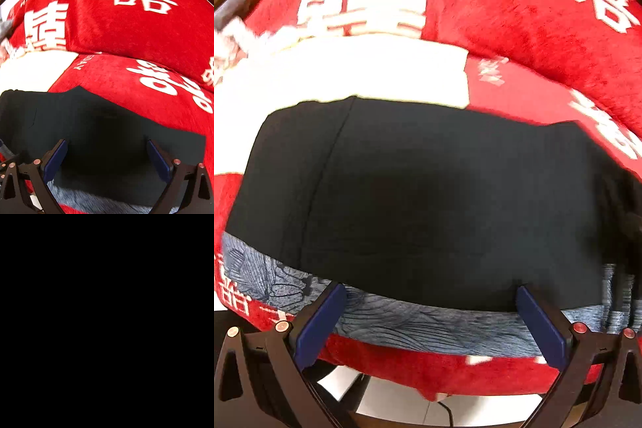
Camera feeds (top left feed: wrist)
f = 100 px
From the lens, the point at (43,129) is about 14.9 cm away.
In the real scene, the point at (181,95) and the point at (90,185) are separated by 31.6 cm, point to point.
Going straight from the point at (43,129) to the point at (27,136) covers 4.0 cm.
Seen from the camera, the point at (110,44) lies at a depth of 33.4 cm.
